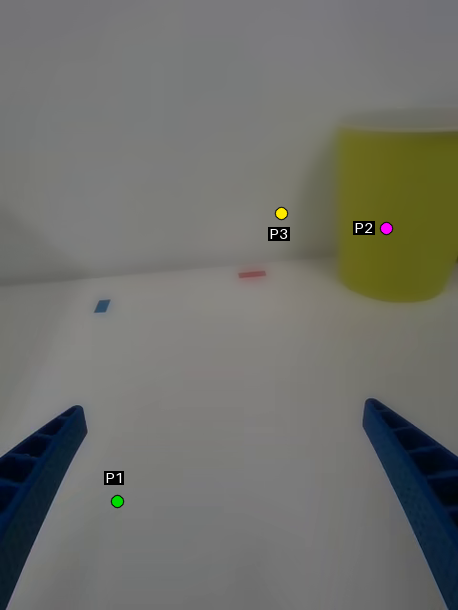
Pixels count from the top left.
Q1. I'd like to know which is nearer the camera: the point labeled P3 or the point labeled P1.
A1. The point labeled P1.

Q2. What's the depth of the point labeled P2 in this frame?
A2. Around 461 mm.

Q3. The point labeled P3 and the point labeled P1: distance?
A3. Around 490 mm.

